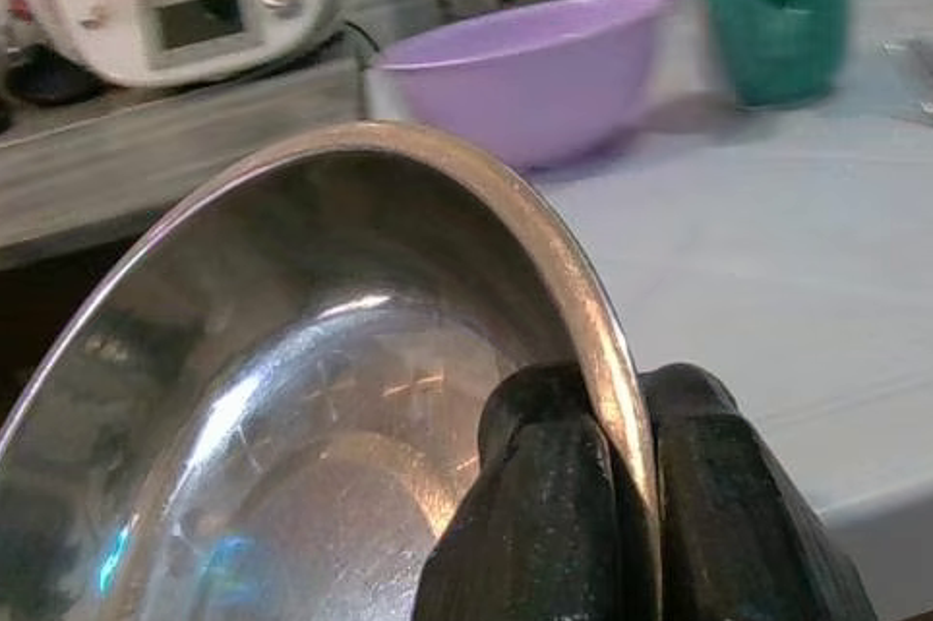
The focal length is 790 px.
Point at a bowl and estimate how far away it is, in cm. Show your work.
Position in the image: (539, 84)
Opposite edges: (409, 111), (650, 63)
Size in the image = sqrt((650 - 409)^2 + (111 - 63)^2) = 246 px
Real size: about 11.1 cm
Distance = focal length * real size / size in the image = 790 * 11.1 / 246 = 35.6 cm
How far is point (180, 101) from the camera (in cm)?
78.5
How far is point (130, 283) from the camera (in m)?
0.159
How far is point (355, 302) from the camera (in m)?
0.161
